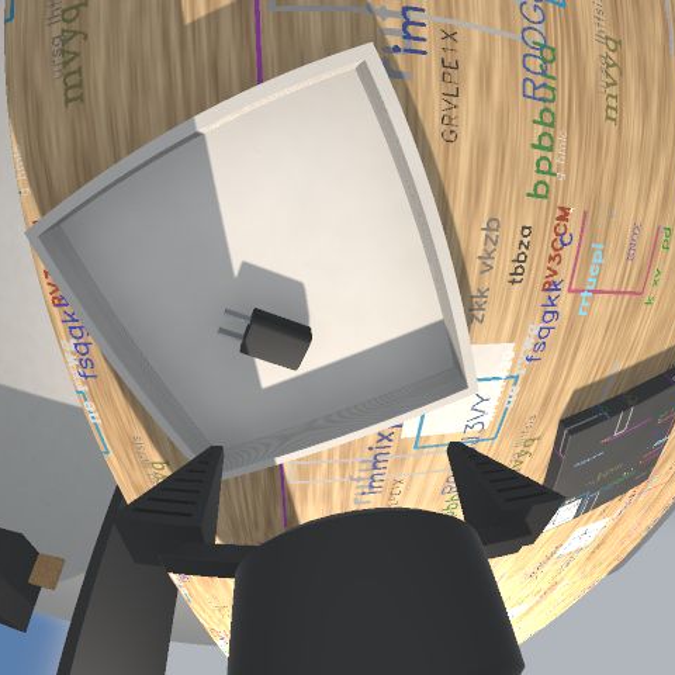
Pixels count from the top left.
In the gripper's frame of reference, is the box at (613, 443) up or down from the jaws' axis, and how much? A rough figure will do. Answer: down by 117 mm
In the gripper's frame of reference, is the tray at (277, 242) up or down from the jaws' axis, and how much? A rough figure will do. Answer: up by 52 mm
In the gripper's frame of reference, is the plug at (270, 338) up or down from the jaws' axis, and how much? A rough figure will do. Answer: up by 3 mm
